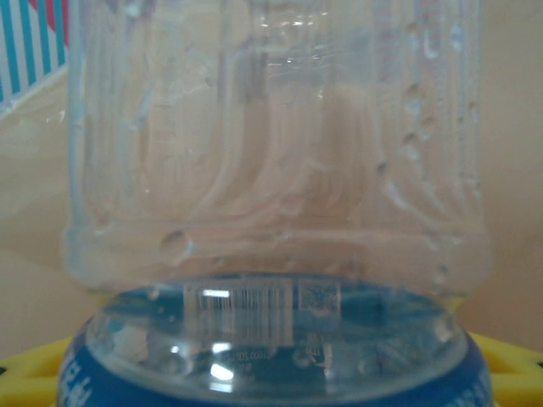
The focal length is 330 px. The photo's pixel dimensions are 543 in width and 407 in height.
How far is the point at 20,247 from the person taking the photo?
0.127 metres

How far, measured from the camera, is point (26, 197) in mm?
125

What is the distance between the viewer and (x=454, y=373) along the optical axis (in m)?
0.060

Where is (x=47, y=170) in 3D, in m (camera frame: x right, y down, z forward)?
(-0.085, -0.013, 0.128)

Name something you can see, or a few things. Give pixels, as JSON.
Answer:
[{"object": "clear ribbed bottle", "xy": [271, 170]}]

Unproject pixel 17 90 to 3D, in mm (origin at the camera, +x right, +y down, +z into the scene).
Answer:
(-136, -63, 180)

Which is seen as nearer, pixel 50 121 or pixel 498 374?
pixel 498 374

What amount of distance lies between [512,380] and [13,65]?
0.779 ft

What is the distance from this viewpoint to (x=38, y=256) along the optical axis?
133 mm

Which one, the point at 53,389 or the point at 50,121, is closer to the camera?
the point at 53,389

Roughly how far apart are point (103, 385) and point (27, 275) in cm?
9.9

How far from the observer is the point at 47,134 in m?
0.124

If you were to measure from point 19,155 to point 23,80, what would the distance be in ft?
0.297

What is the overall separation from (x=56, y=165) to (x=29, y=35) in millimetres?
100

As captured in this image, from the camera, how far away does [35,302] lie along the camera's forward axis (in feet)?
0.443

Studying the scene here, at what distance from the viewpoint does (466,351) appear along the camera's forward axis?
69 mm

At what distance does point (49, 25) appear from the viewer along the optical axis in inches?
7.26
